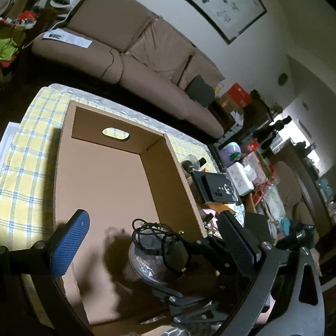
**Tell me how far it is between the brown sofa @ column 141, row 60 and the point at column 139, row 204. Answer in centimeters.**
Taking depth into account, the brown sofa @ column 141, row 60 and the point at column 139, row 204 are 129cm apart.

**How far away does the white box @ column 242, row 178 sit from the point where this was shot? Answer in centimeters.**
The distance from the camera to the white box @ column 242, row 178 comes out to 75cm.

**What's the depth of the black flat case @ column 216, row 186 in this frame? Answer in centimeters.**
The camera sees the black flat case @ column 216, row 186 at a depth of 40cm.

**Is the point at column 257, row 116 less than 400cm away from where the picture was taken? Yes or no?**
yes

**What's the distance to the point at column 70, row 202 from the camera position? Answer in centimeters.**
Measured from the camera, the point at column 70, row 202 is 21cm away.

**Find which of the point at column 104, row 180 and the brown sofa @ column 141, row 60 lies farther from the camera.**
Between the point at column 104, row 180 and the brown sofa @ column 141, row 60, the more distant from the lens is the brown sofa @ column 141, row 60.

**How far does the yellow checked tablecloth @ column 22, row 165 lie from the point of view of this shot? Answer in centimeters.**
The yellow checked tablecloth @ column 22, row 165 lies at roughly 18cm from the camera.

